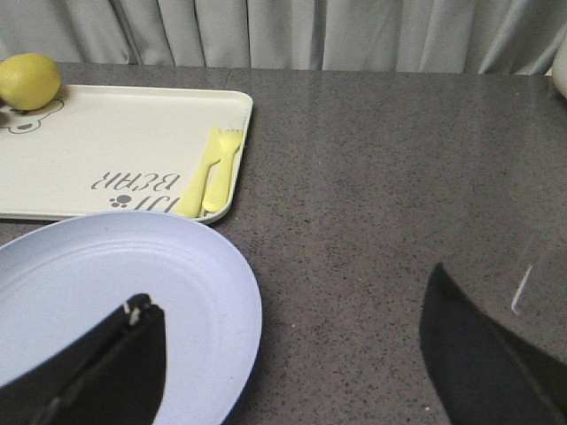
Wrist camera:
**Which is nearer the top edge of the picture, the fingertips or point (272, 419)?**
the fingertips

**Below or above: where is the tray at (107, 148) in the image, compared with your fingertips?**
above

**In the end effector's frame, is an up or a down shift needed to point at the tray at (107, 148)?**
down

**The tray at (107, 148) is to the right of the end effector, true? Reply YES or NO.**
NO

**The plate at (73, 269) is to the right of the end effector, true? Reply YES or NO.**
NO

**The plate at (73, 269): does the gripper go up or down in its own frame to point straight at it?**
down

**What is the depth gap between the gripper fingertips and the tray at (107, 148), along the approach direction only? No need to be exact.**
15 inches

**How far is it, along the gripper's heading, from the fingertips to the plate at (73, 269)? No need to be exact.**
8 inches

